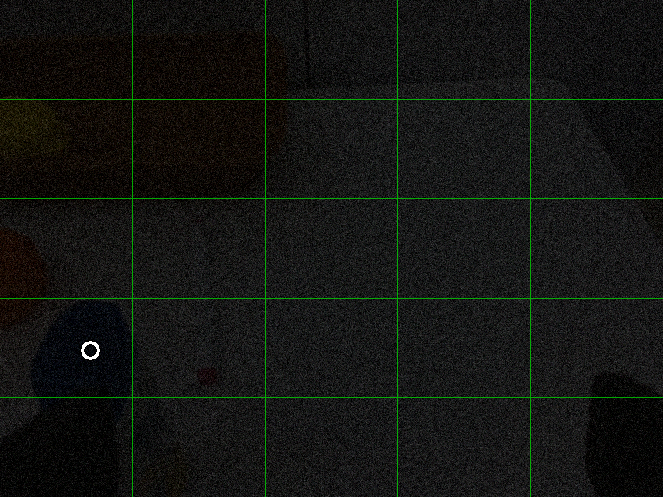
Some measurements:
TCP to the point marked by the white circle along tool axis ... 11.9 cm.
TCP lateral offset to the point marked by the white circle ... Left: 9.5 cm.
